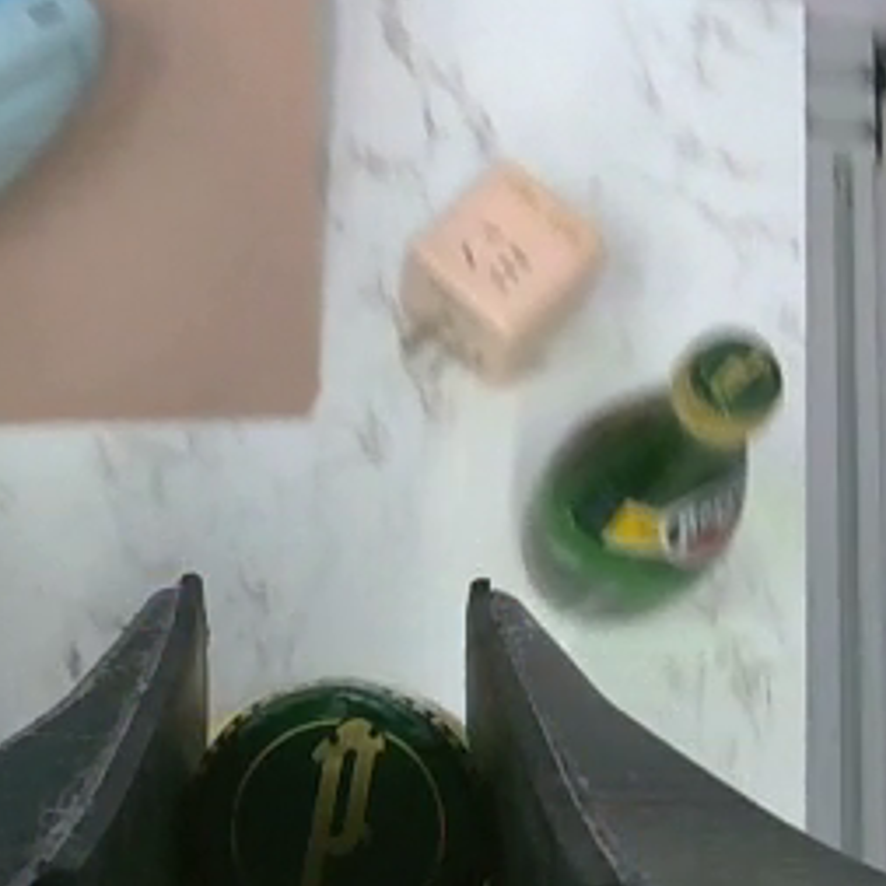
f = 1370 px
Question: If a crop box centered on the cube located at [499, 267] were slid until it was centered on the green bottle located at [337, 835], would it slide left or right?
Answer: left

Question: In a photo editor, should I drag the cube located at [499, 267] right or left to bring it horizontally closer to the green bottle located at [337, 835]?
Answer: left

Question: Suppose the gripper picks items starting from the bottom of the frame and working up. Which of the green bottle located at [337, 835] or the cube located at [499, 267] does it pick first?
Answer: the green bottle

